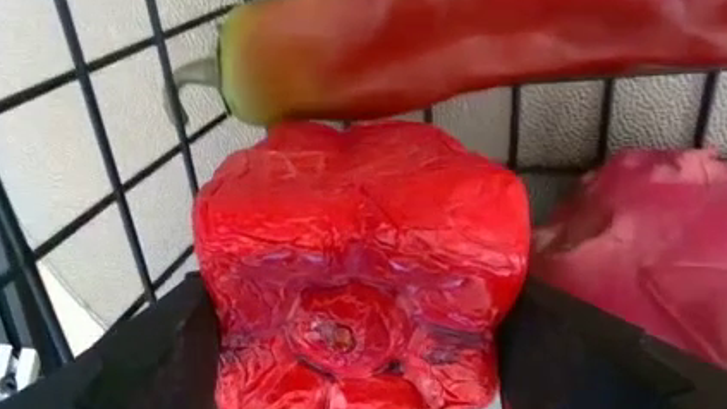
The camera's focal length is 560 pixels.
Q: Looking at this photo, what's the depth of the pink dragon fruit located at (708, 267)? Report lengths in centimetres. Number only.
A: 12.0
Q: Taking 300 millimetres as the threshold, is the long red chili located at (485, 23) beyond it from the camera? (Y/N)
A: N
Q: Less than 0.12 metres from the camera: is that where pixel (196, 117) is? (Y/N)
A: N
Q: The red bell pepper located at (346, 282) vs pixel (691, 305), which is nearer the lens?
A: red bell pepper located at (346, 282)
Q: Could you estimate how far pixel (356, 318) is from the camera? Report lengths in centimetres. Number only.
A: 9.4
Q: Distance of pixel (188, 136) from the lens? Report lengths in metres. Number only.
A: 0.176
